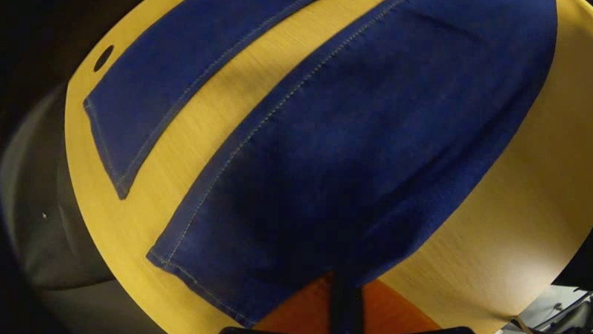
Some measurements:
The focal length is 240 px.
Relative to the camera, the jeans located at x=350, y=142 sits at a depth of 142 mm.
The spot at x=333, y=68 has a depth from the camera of 147 mm.
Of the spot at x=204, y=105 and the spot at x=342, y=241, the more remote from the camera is the spot at x=204, y=105.
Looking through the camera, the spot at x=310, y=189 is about 144 mm away.
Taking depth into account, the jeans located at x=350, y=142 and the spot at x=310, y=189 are 41 mm apart.
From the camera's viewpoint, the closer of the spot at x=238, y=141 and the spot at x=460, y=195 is the spot at x=460, y=195.
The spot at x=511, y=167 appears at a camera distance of 103 mm.
